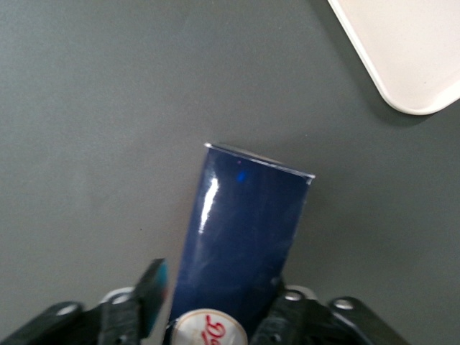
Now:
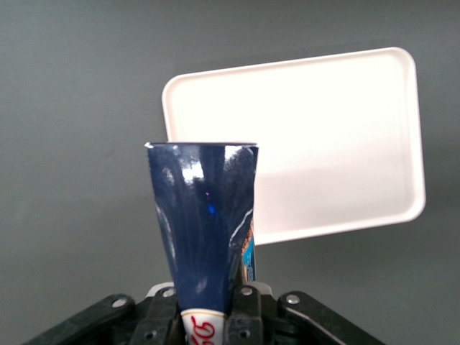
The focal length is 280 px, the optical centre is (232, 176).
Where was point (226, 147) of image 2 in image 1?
moved
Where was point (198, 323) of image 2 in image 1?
moved
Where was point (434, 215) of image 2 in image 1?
out of view
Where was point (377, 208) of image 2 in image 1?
out of view
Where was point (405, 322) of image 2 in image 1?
out of view
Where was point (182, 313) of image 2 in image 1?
on the gripper
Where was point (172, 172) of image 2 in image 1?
moved
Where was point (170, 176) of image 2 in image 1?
moved
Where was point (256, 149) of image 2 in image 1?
moved
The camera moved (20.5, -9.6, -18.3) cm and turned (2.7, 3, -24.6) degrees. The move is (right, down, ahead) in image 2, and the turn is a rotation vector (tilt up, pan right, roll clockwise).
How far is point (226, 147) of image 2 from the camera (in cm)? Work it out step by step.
Match in image 1: it moved, so can't triangulate
Estimated depth: about 9.4 cm
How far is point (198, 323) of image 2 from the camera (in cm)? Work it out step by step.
Match in image 1: it moved, so can't triangulate
Estimated depth: about 9.9 cm
